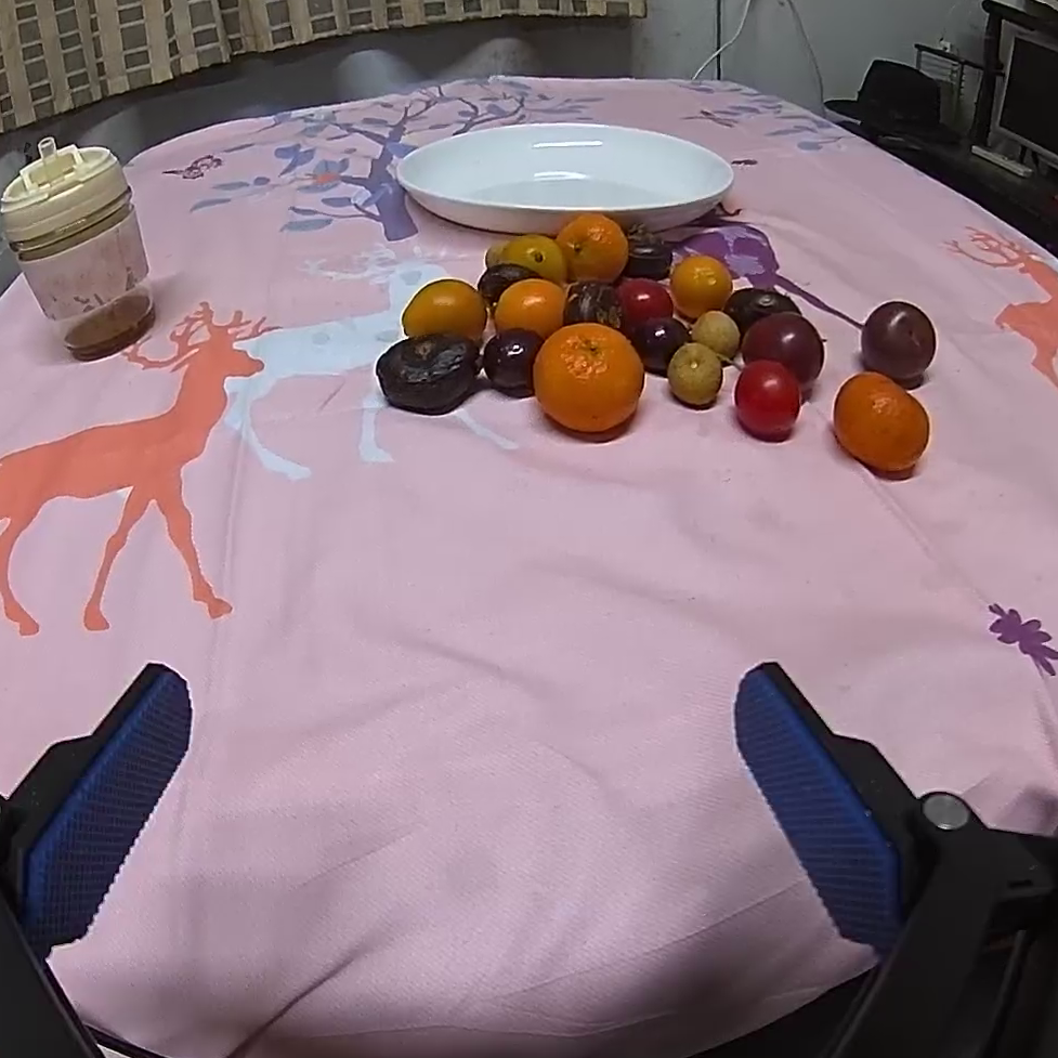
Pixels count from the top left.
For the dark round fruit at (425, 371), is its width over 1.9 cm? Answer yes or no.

yes

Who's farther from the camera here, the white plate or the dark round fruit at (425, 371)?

the white plate

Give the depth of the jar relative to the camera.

30.3 cm

